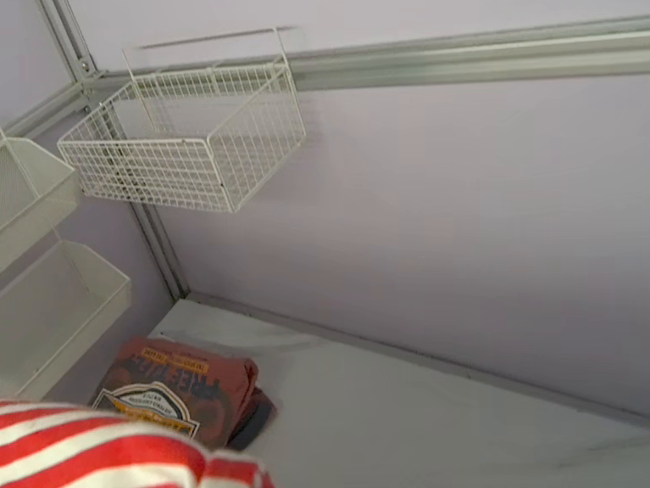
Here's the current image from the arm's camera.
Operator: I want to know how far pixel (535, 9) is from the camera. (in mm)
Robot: 493 mm
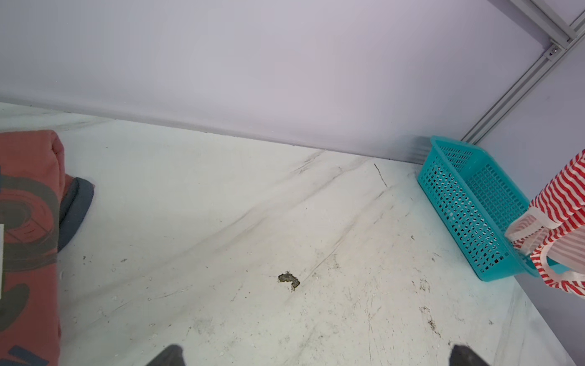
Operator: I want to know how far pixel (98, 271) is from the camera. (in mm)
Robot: 314 mm
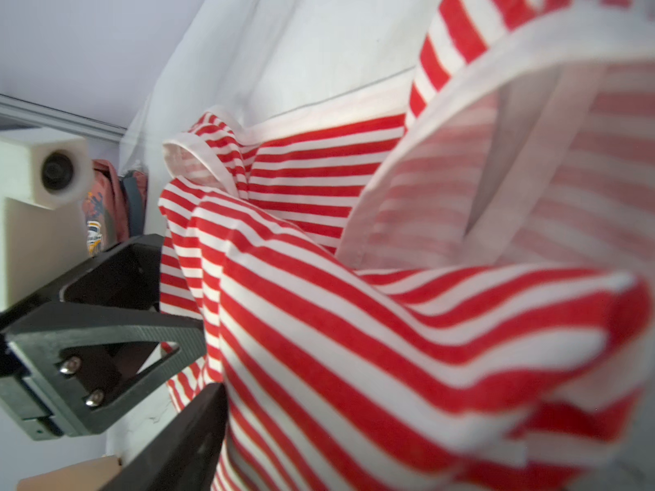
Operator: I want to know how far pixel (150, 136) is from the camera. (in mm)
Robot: 396 mm
